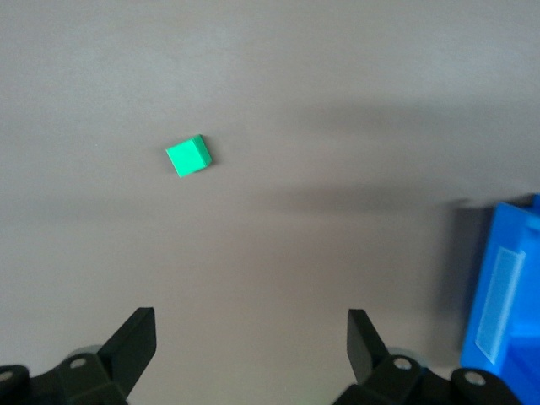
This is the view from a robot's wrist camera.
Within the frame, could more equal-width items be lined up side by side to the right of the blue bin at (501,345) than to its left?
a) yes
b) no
b
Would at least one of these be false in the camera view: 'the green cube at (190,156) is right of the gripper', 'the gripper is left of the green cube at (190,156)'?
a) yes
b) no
a
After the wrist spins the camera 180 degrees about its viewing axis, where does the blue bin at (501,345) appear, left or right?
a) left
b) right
a
